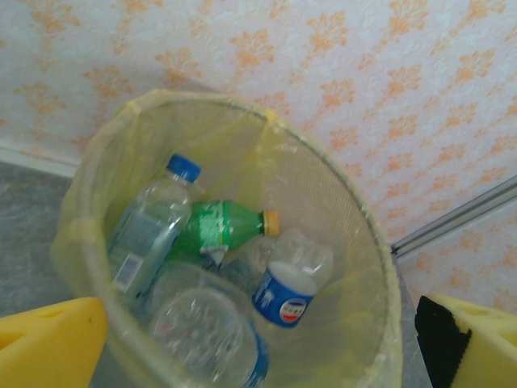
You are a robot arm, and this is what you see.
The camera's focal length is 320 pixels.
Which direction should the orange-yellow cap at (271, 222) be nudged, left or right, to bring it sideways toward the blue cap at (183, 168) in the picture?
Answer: Left
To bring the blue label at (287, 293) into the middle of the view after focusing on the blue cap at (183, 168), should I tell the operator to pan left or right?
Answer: Right
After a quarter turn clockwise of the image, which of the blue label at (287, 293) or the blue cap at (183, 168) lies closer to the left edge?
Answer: The blue label
